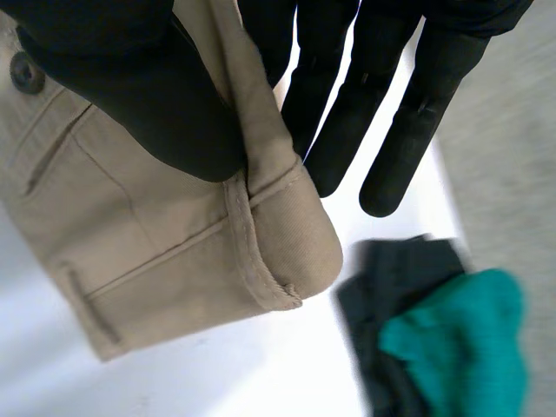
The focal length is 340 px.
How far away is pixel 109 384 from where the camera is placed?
0.730 feet

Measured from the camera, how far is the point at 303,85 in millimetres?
129

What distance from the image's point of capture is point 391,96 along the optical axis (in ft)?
1.886

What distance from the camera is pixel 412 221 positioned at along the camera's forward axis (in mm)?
543

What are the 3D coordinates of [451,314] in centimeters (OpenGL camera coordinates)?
(16.9, -10.5, -32.7)

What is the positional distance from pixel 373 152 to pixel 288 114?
0.392m

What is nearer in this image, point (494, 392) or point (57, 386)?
point (57, 386)

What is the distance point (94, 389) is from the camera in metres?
0.216

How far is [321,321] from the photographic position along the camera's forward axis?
0.365 metres

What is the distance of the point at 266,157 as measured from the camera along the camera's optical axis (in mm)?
100

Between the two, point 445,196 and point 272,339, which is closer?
point 272,339

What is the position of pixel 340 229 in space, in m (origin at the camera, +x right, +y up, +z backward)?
(0.078, -0.029, -0.413)

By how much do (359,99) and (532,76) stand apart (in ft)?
1.963

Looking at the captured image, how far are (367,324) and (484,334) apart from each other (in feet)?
0.362

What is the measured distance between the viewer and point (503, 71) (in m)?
0.575

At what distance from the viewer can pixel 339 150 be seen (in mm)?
131

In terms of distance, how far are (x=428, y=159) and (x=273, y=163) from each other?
2.025 ft

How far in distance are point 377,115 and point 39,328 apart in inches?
19.25

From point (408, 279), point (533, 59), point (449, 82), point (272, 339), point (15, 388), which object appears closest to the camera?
point (449, 82)

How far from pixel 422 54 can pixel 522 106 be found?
1.960 feet

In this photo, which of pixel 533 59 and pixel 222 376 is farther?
pixel 533 59

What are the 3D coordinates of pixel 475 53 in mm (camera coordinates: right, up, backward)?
(62, 47, -105)

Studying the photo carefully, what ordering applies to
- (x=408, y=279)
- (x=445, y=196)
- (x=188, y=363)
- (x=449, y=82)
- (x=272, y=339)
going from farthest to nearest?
(x=445, y=196)
(x=408, y=279)
(x=272, y=339)
(x=188, y=363)
(x=449, y=82)
